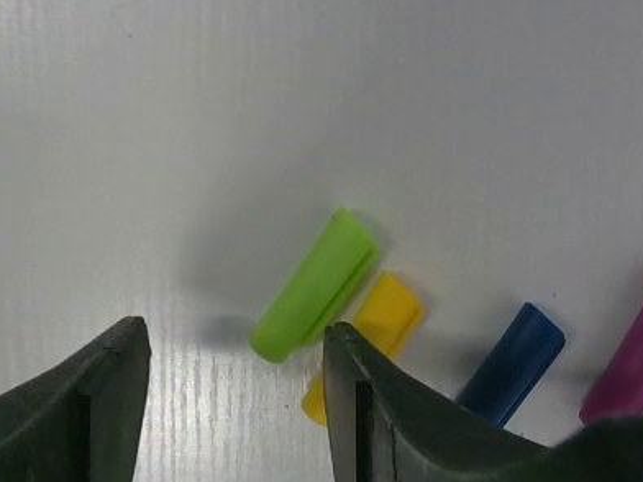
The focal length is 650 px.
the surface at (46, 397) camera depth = 9.2 cm.
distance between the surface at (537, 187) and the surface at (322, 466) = 9.0 cm.
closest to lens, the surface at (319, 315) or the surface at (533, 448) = The surface at (533, 448).
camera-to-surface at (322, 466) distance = 17.3 cm.
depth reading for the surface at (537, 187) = 15.6 cm.
